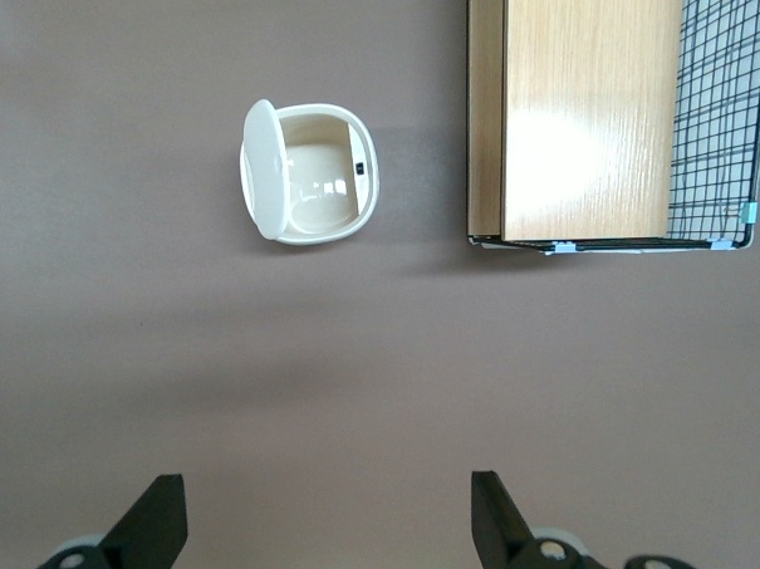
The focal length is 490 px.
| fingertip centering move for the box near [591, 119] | 21 cm right, 18 cm up |
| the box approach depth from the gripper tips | 31 cm |
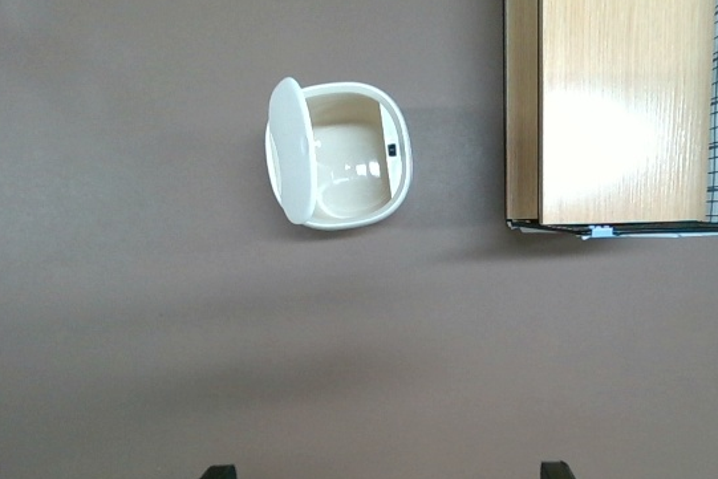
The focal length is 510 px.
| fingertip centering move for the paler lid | 11 cm left, 13 cm up |
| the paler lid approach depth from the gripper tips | 31 cm |
